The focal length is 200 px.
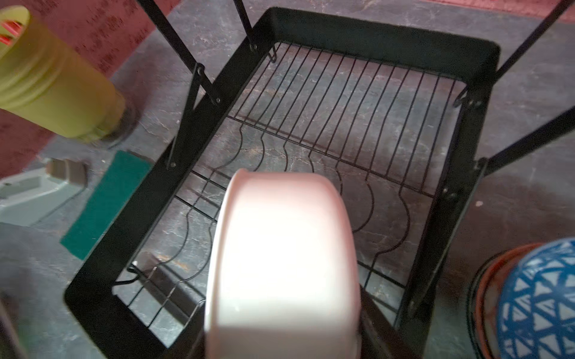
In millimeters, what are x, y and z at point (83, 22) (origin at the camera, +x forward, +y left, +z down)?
(415, 413, -292)

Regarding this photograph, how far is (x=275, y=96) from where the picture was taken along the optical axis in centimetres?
31.6

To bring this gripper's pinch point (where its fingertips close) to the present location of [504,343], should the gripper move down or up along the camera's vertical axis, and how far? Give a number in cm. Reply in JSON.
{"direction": "down", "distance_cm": 3.7}

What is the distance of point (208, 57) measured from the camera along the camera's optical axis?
1.282 feet

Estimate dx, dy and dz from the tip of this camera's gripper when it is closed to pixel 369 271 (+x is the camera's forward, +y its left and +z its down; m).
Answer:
(0.113, -0.089, 0.042)

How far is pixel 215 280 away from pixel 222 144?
0.870 feet

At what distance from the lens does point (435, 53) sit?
0.234 meters

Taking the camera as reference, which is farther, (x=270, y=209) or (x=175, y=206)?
(x=175, y=206)

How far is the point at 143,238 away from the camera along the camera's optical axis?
0.809 feet

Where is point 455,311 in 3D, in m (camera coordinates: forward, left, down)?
(0.186, -0.158, 0.119)

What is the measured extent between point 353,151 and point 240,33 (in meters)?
0.322

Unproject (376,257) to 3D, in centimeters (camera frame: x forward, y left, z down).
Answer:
(20.9, -9.5, 8.0)

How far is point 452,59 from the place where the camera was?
0.755 feet

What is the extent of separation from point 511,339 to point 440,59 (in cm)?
25.2

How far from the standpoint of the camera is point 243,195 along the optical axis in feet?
0.272

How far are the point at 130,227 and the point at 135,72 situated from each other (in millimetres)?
348

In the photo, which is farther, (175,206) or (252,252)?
(175,206)

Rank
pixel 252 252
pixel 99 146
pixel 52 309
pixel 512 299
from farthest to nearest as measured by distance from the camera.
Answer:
pixel 99 146
pixel 52 309
pixel 512 299
pixel 252 252

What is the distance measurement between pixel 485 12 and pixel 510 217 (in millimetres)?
295

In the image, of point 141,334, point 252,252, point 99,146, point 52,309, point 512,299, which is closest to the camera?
point 252,252

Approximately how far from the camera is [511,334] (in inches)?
4.36

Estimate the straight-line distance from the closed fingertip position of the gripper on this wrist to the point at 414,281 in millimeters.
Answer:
147

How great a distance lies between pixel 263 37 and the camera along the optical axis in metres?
0.301

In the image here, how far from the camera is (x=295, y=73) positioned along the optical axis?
325mm

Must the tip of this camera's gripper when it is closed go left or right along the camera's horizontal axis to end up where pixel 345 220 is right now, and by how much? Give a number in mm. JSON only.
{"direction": "right", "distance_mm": 25}

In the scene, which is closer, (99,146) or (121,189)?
(121,189)

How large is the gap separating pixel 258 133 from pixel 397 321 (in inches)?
10.42
